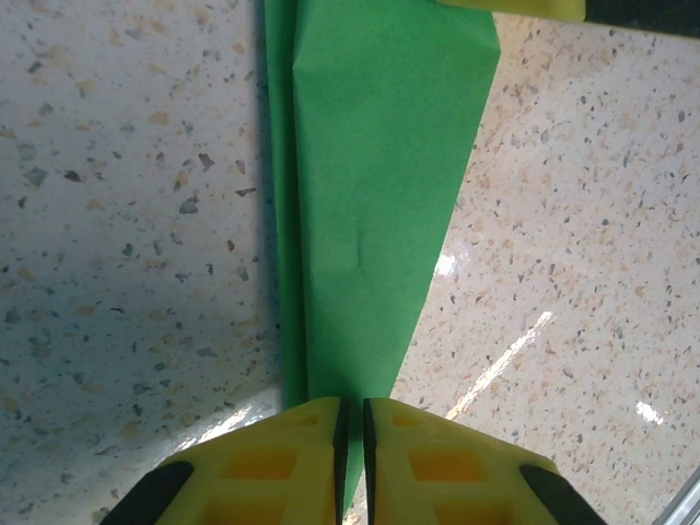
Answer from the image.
Given the tabletop at (x=131, y=219) and the point at (x=653, y=455), return the one closer to the camera.
the tabletop at (x=131, y=219)
Estimate how far from the lens the point at (x=228, y=247) is. Answer in cm. A rough figure will do. Don't use digits.
nine centimetres
Now determine: the point at (x=406, y=257) or the point at (x=579, y=412), which is farther from the camera?
the point at (x=579, y=412)
Next, the distance between the tabletop at (x=131, y=219) and the point at (x=406, y=257). Answer in cm. A rough figure will do. Don't use digits.
six centimetres
Could you check which is nearer to the camera, the point at (x=324, y=289) or the point at (x=473, y=421)?
the point at (x=324, y=289)
Between the point at (x=473, y=421) and the point at (x=324, y=289), how far is it in cm? A rough figure will do. Don't use digits.
seven centimetres
At what distance from the camera does the point at (x=37, y=336) appear in cm? A rough figure will do. Don't use digits.
eight centimetres
How far is the point at (x=579, y=412) located from the point at (x=228, y=247) in cm? A rough figure will do. Don't use digits.
fourteen centimetres
